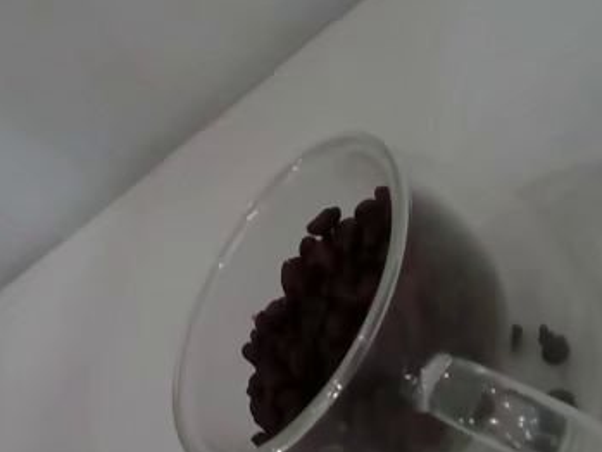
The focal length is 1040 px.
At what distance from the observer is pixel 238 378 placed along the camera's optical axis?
26.7 cm

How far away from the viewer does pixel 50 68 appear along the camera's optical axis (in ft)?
1.817

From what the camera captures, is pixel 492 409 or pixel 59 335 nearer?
pixel 492 409

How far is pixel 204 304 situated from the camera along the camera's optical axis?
0.889 feet

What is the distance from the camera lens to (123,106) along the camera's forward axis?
573 millimetres

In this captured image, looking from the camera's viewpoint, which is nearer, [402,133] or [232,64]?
[402,133]

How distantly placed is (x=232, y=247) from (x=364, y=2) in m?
0.226

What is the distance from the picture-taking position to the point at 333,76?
457mm

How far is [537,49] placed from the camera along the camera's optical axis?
34.1 centimetres

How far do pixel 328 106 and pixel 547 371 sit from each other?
213mm

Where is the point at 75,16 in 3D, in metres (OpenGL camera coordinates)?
(-0.113, 0.105, -0.522)

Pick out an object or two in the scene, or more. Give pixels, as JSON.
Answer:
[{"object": "glass", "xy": [292, 216]}]

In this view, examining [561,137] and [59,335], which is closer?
[561,137]

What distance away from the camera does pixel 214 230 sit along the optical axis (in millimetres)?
486

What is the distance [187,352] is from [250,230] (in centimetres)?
3.6

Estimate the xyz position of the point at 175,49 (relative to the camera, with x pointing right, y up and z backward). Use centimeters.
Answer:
(-6.5, 9.1, -53.5)

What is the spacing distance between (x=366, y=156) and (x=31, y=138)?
392mm

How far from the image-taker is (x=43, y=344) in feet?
2.019
